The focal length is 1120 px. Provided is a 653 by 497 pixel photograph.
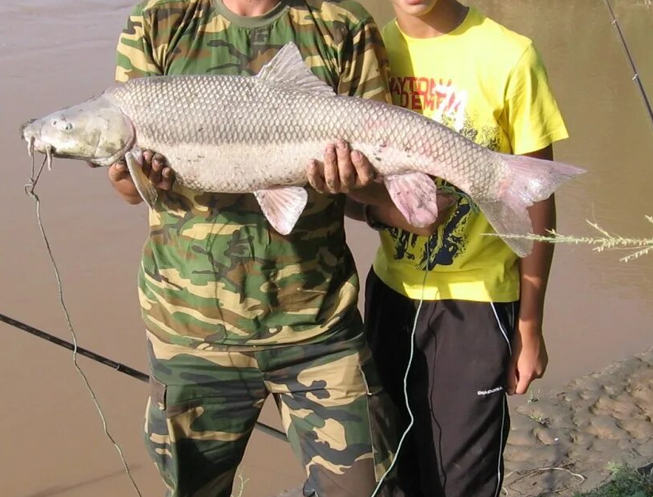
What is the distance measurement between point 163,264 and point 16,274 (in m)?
3.26

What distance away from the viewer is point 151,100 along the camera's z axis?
105 inches

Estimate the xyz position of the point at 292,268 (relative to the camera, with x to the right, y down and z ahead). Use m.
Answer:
(-0.09, 0.05, 2.82)

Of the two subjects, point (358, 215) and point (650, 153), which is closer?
point (358, 215)

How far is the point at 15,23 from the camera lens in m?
9.84

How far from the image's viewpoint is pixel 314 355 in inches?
113

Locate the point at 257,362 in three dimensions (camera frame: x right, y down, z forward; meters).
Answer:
(-0.18, 0.29, 2.87)

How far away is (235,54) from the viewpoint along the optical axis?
9.26 feet

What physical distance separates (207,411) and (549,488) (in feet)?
5.61

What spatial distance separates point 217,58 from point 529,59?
30.8 inches

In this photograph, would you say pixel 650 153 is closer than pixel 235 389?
No

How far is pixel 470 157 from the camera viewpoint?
2.69 meters

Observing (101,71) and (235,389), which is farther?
(101,71)

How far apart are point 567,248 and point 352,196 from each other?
3.62m

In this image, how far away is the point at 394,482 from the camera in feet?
10.2

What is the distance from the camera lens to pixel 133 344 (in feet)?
17.4

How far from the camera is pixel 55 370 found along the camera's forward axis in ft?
16.8

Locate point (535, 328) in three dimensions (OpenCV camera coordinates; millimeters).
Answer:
(554, 213, 3006)

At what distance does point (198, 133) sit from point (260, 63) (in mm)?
262

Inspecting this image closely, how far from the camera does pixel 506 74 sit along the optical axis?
283 centimetres

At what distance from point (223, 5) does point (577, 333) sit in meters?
3.28
